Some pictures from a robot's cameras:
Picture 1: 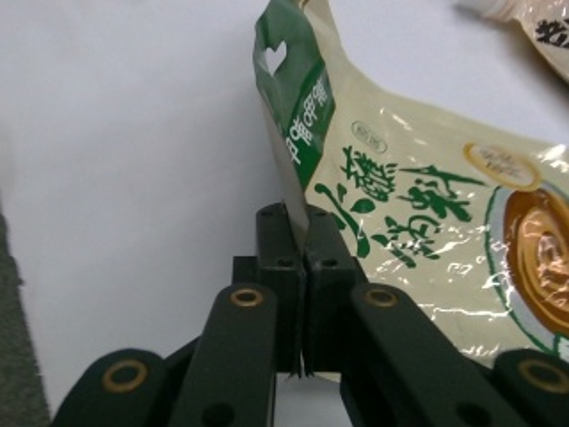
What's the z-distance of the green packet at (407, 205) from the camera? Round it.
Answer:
about 15 cm
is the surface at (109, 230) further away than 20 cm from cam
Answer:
no
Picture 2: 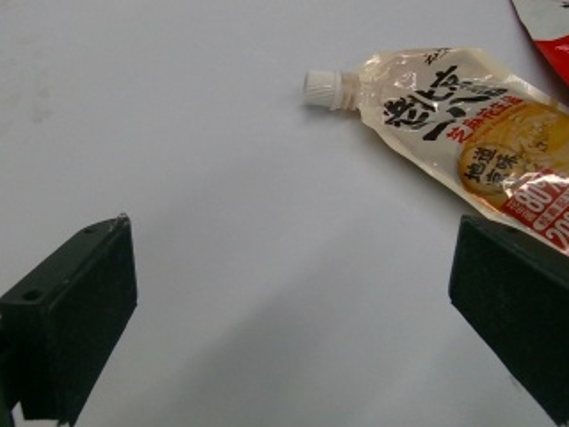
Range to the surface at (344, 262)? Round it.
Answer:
about 16 cm
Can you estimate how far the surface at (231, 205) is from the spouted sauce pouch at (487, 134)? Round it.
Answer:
about 12 cm
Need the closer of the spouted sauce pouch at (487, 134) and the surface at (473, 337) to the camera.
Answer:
the surface at (473, 337)
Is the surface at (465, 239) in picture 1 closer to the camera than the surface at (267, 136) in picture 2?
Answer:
yes
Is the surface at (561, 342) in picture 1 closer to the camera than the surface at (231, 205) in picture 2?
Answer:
yes
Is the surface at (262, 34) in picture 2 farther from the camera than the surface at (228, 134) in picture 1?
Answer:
yes
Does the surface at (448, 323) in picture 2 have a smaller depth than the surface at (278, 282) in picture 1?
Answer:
no
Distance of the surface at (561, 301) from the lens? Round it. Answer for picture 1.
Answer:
about 14 cm
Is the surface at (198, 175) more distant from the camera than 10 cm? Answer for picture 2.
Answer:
yes
